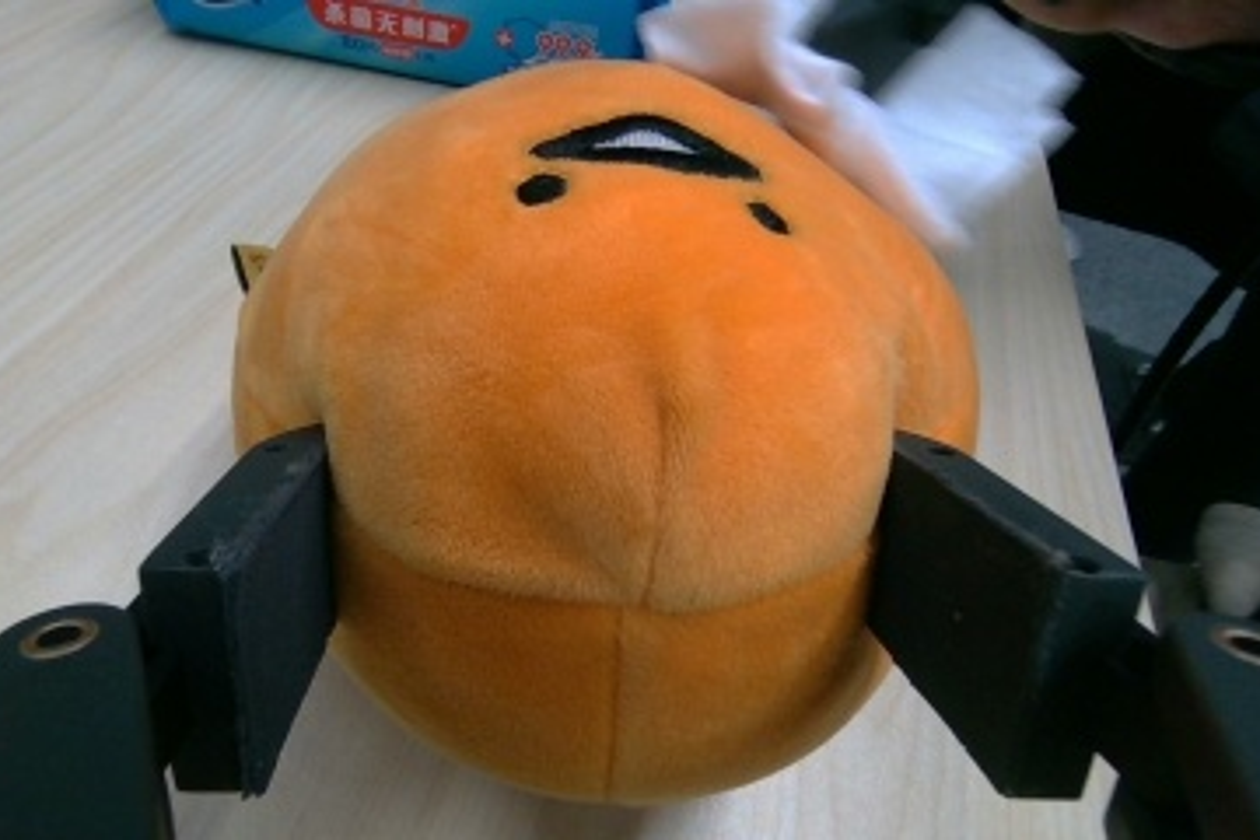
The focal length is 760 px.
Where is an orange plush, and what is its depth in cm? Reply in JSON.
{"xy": [607, 330], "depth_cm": 7.4}
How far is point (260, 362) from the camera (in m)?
0.100
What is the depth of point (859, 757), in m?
0.155
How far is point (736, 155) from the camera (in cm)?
9.0
